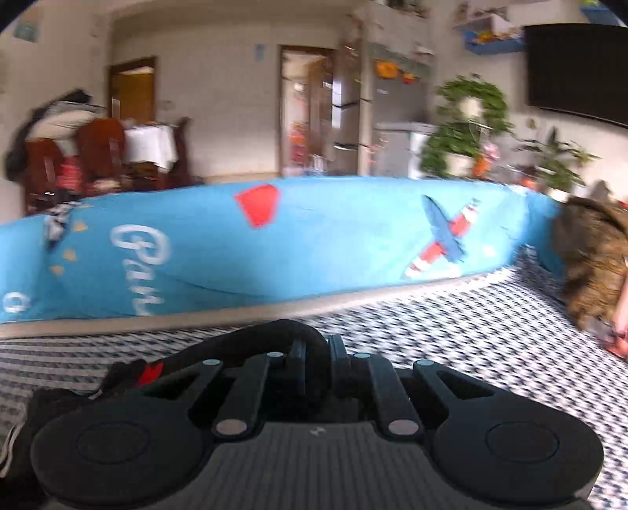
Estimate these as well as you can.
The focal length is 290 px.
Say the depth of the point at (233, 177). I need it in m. About 3.78m
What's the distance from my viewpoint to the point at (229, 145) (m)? About 3.59m
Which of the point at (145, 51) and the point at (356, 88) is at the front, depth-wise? The point at (356, 88)
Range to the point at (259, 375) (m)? About 0.08m
